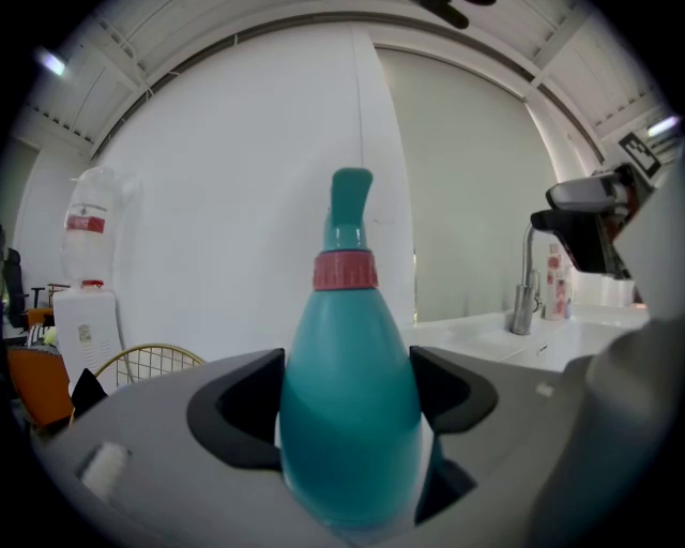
Q: how far apart the point at (304,209) and the point at (394,289)
A: 0.240 m
B: 0.110 m
A: A
Q: How far does the point at (236,243) lie from the point of view of this shot?
A: 0.314 m
B: 0.177 m
C: 0.556 m
D: 0.100 m
A: A
Q: Is it more than 0.13 m from the camera to the point at (389,177)?
A: Yes
B: No
A: A
